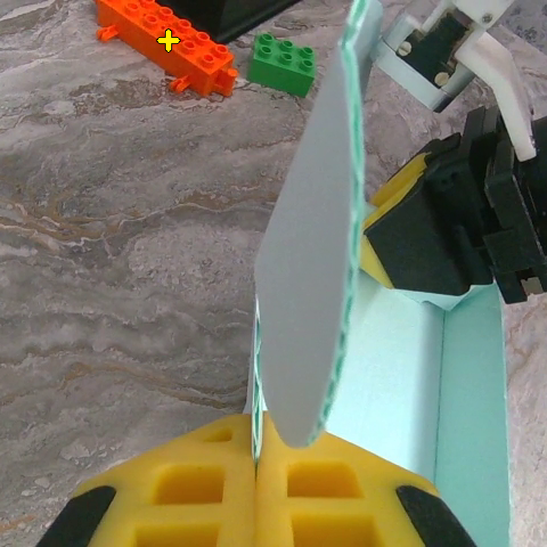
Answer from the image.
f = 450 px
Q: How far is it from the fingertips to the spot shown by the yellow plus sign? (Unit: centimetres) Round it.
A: 29 cm
